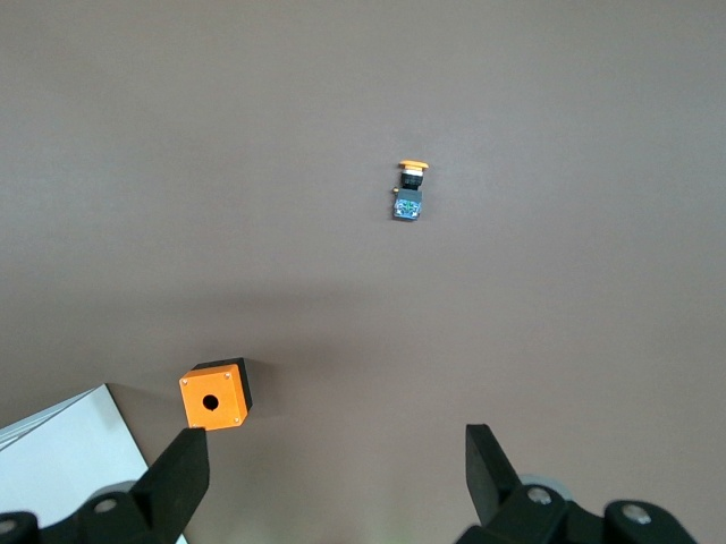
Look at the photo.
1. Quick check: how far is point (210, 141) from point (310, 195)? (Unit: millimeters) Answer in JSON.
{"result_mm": 157}
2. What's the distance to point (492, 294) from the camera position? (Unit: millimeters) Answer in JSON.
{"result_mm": 634}
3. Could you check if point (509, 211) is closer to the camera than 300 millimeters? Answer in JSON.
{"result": false}
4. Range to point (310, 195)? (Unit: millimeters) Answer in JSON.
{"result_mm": 615}
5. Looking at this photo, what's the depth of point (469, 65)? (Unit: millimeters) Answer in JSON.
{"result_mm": 592}
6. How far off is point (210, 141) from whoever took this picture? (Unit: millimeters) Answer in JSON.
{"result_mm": 606}
